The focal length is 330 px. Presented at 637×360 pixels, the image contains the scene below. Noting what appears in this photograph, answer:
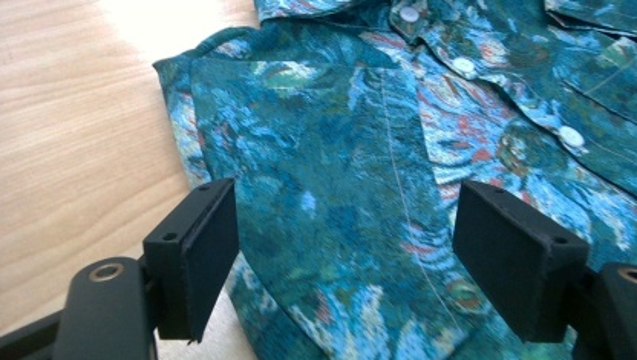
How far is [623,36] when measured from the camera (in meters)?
0.218

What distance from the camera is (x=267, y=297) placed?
0.112 m

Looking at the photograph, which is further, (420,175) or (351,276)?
(420,175)

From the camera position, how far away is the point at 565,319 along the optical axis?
0.065 m

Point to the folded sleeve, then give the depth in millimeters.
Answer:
(331,187), 143 millimeters

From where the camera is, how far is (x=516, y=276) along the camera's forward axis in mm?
71

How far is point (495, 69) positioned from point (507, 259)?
0.160m

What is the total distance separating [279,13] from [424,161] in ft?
0.393

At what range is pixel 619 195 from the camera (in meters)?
0.151

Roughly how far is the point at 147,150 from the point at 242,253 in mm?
79

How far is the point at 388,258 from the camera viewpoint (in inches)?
4.98

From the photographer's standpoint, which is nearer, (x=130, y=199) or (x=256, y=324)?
(x=256, y=324)

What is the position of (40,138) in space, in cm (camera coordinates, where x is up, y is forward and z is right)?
(2.0, 16.2, -13.7)

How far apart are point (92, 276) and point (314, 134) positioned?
11.0cm

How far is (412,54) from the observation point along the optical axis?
199mm

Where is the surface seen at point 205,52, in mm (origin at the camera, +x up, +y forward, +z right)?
(69, 179, -61)

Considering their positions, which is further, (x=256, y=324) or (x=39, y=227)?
(x=39, y=227)

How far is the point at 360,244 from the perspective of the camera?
127mm
